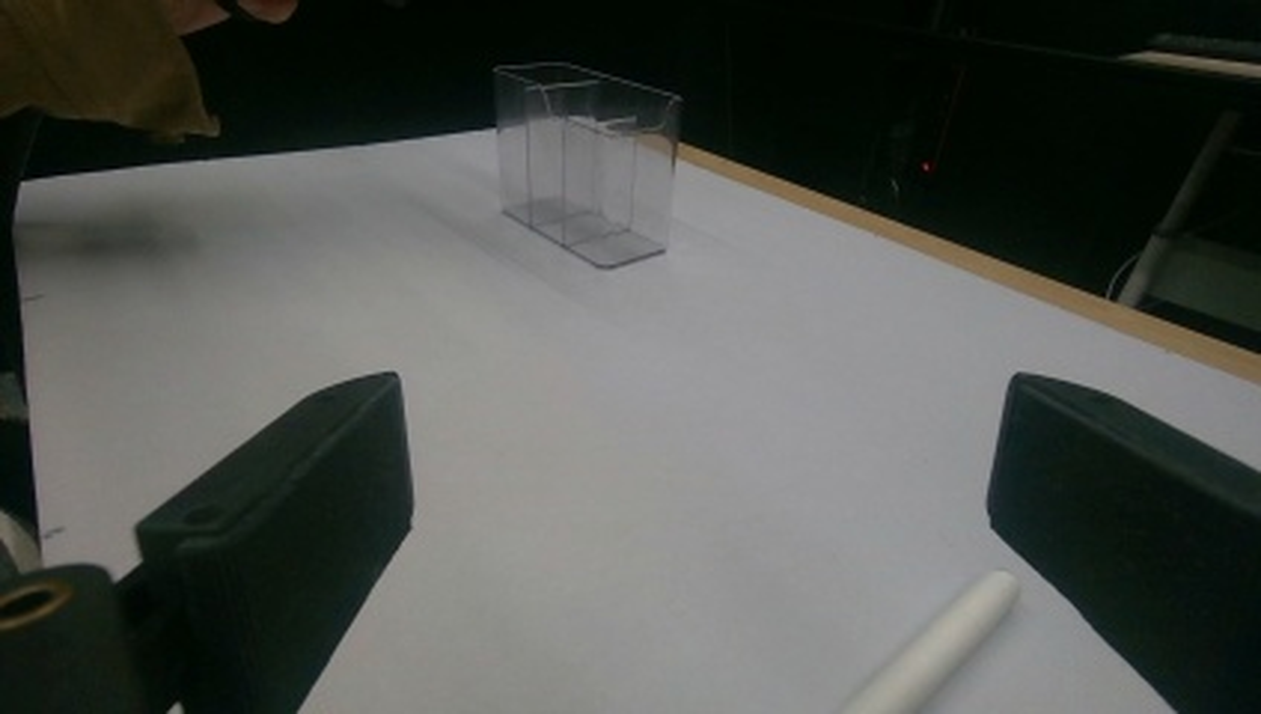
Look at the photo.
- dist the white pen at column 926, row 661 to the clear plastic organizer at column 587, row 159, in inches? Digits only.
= 12.1
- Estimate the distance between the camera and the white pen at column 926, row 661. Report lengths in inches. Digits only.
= 7.3
